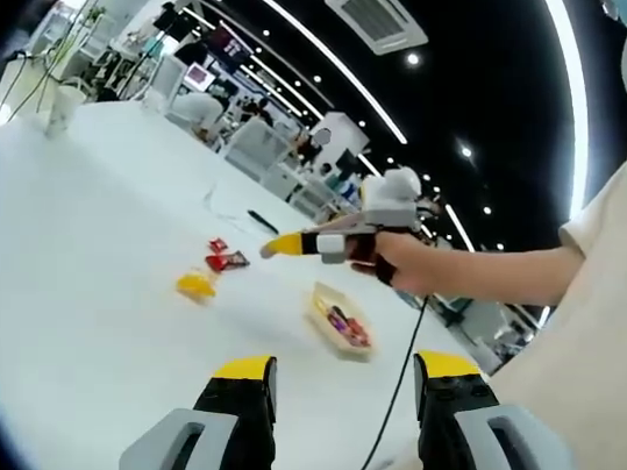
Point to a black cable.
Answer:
(396,392)

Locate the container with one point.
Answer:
(339,320)

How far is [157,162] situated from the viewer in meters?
0.521

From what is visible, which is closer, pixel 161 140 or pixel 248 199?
pixel 161 140

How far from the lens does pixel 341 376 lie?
0.369 m

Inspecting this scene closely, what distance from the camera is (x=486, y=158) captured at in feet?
9.945

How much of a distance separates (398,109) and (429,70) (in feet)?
4.440

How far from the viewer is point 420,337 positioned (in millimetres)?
893

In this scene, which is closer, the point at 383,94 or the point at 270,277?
the point at 270,277

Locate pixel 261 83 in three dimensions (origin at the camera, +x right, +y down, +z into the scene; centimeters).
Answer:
(-138.0, -370.5, 515.9)

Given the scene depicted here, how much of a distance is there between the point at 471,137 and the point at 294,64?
4.106 meters

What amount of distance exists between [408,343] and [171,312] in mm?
761

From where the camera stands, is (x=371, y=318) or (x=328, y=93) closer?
(x=371, y=318)

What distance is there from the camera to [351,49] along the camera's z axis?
309.4 centimetres

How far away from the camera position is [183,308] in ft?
0.874

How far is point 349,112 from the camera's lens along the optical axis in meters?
5.147

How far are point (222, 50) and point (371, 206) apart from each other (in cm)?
286.0

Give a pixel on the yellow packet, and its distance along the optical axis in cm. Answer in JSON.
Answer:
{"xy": [197, 286], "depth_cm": 29.4}

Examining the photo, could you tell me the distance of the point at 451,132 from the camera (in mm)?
3240

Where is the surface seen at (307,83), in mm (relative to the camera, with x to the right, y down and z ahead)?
(-227, -3559, 5028)
